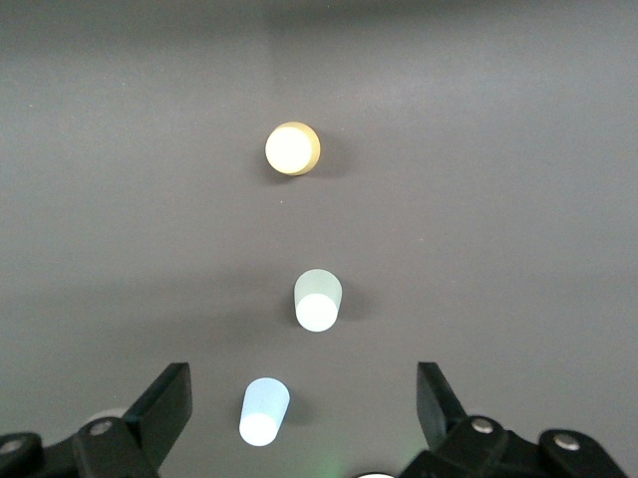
(1) Depth of the spot at (329,344) from the viewer?
Solution: Approximately 629 millimeters.
(2) Looking at this photo, what's the depth of the spot at (152,132)?
Solution: Approximately 552 millimeters.
(3) what depth is the spot at (373,116) at
Solution: Approximately 544 millimeters.
